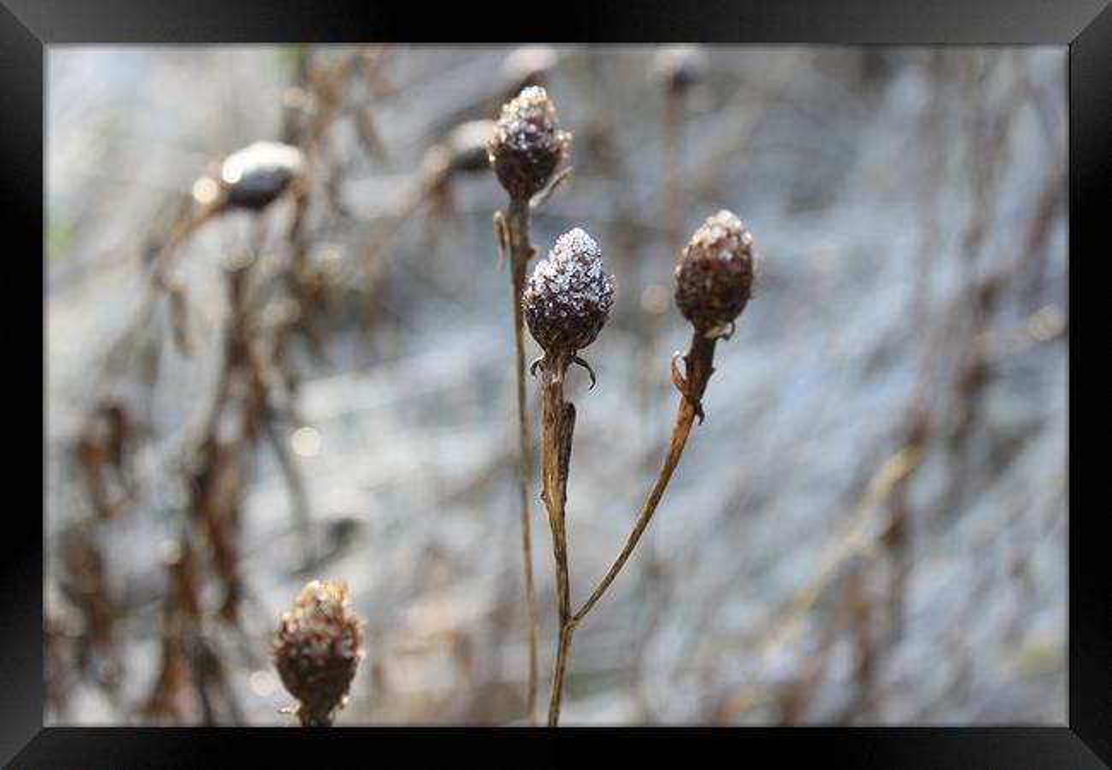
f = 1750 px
### Grasp planning: width of the dried seed pod at column 319, row 651, in centimetres?
1.4 cm

### What is the maximum extent of the dried seed pod at column 319, row 651, in centimetres?
2.3 cm

### The brown stem at column 517, row 276 is how far from the camera, in centimetres?
29.1 cm

### Between the brown stem at column 517, row 276 and the withered plant at column 524, row 189, how far is it, in centimetres?
1.4 cm

